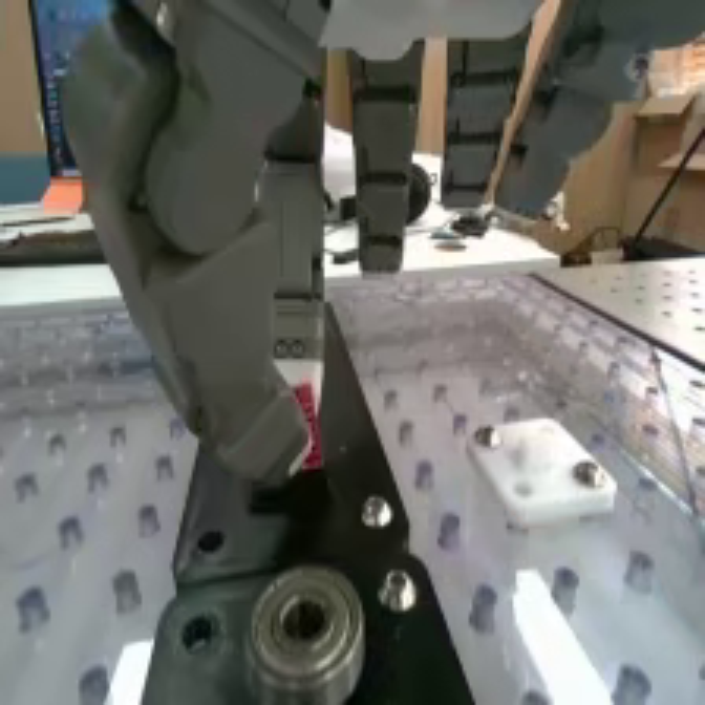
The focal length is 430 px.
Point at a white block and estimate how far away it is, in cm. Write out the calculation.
Pixel: (542, 473)
Edge pixels: (488, 479), (596, 461)
Size in the image = √((596 − 488)² + (479 − 461)²) = 109 px
Actual size ≈ 3.7 cm
Depth = focal length × actual size ÷ size in the image = 430 × 3.7 ÷ 109 = 14.6 cm
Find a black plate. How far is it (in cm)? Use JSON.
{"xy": [369, 457], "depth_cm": 15.6}
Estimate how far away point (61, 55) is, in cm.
86.1
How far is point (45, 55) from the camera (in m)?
0.860
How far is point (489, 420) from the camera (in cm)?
19.1
